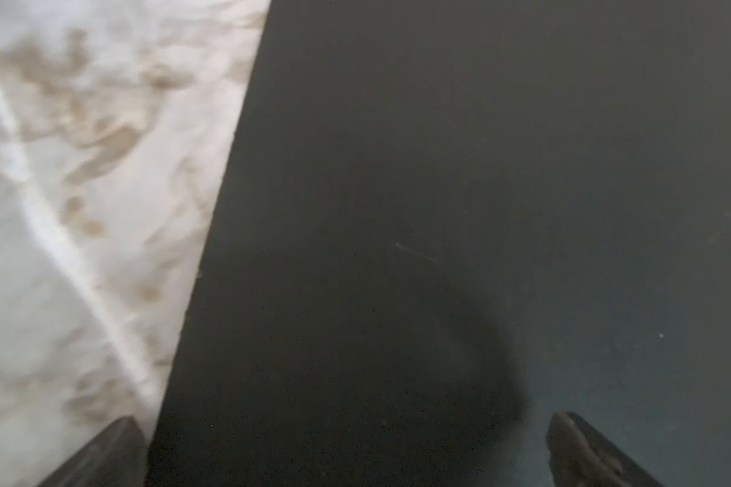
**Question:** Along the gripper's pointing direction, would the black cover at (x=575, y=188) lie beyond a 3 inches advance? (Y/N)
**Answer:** N.

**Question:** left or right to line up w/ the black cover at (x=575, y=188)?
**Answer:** Right.

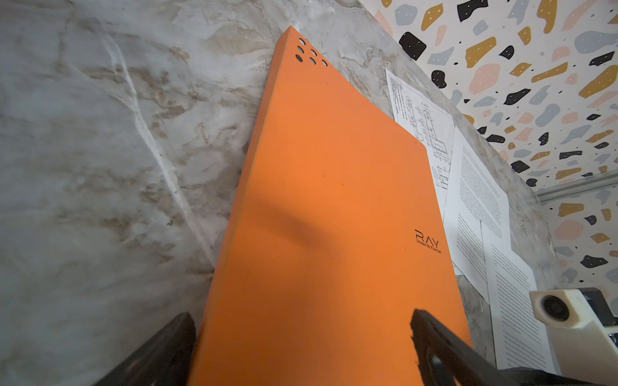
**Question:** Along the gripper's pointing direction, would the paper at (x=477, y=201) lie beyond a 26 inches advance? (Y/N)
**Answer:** N.

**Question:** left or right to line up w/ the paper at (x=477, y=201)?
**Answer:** Right.

